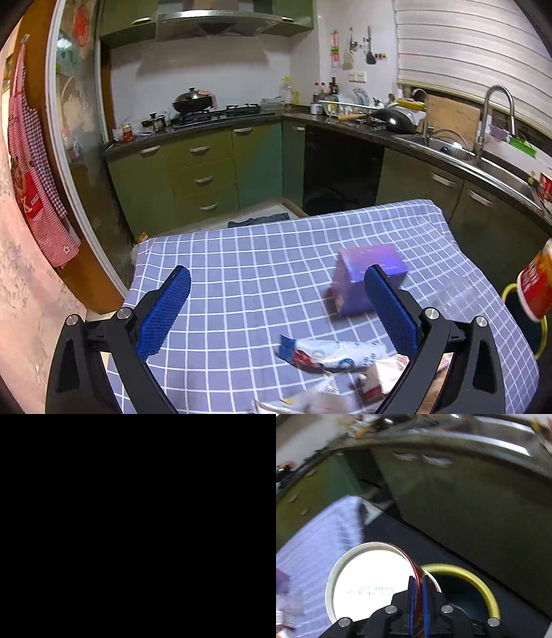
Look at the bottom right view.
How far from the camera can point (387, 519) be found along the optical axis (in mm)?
1430

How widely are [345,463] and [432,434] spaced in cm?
109.2

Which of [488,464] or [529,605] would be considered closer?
[488,464]

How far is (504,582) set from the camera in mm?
698

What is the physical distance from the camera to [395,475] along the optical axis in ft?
2.597

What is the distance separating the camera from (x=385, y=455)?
0.707m

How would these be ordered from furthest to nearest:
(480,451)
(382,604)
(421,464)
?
1. (421,464)
2. (480,451)
3. (382,604)

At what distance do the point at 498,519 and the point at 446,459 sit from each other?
271 millimetres

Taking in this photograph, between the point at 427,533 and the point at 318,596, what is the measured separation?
89.5 centimetres

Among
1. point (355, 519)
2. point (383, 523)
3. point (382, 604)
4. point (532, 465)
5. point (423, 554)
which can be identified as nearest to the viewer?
point (382, 604)

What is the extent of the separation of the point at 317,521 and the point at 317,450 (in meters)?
1.506

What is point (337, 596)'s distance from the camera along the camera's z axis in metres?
0.127

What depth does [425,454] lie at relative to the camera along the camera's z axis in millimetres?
517

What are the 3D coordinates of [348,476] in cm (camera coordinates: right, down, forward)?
(-72.8, -57.0, 148.7)

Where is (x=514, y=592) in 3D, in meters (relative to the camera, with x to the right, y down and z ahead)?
(0.638, 0.398, 0.704)

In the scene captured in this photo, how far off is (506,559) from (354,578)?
2.121 feet

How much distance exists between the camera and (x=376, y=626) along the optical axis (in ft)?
0.196

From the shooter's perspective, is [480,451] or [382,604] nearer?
[382,604]

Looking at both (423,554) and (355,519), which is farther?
(423,554)

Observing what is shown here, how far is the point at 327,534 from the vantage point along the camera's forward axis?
38.7cm

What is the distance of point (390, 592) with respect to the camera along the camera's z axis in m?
0.115

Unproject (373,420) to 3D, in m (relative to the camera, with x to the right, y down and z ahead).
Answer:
(-0.310, -0.823, 0.903)

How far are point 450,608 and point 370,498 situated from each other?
180.9 centimetres
